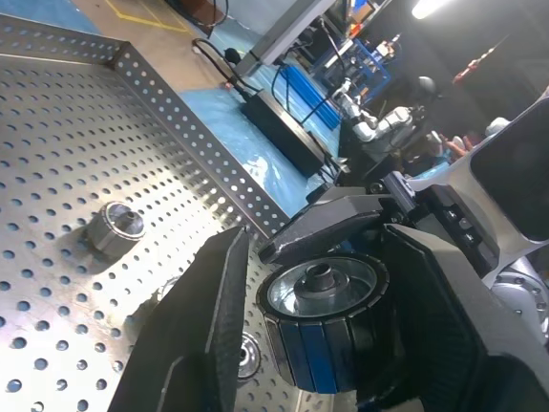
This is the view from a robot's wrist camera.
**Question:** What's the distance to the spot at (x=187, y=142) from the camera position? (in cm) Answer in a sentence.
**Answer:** Relative to the camera, the spot at (x=187, y=142) sits at a depth of 45.4 cm.

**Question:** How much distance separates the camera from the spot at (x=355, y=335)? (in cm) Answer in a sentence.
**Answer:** From the viewpoint of this photo, the spot at (x=355, y=335) is 8.5 cm away.

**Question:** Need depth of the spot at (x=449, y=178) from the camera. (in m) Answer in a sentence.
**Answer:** The distance from the camera to the spot at (x=449, y=178) is 0.167 m.

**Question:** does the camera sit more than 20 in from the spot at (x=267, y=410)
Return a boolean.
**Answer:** False

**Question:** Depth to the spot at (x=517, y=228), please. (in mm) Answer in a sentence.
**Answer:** From where the picture was taken, the spot at (x=517, y=228) is about 149 mm away.

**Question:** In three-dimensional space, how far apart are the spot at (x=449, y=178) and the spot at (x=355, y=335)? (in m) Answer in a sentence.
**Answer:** Between the spot at (x=449, y=178) and the spot at (x=355, y=335), the distance is 0.110 m.

